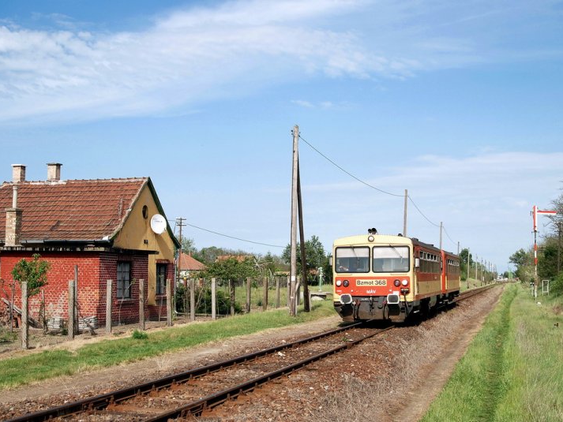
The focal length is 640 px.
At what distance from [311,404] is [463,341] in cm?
1142

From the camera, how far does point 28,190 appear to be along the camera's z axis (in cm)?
2846

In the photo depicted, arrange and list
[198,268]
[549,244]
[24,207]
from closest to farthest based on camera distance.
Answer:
1. [24,207]
2. [549,244]
3. [198,268]

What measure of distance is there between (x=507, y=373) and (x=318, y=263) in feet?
221

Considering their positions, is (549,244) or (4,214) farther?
(549,244)

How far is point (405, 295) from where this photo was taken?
2009 cm

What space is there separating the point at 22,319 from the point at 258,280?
111 ft

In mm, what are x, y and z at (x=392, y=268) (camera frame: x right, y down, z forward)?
(3544, 1837, 20445)

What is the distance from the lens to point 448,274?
3127cm

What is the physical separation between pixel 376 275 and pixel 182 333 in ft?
20.7

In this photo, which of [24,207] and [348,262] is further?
[24,207]

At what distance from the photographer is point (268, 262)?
6180 centimetres

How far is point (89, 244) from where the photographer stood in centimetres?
2358

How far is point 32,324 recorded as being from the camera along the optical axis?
2157 centimetres

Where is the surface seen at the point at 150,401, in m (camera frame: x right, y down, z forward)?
(-1.97, 2.85, 9.59)

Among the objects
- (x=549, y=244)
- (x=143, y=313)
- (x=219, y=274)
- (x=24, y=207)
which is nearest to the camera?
(x=143, y=313)

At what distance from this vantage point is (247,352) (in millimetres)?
15547

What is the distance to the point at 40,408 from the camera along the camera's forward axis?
29.5 feet

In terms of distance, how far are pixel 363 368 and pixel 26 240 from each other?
15.7 m

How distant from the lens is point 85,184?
91.7 feet

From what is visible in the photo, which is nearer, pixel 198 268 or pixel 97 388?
pixel 97 388

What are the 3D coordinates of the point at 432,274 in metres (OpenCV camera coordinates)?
(5.84, 2.45, 24.88)

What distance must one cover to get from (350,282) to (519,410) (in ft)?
38.7
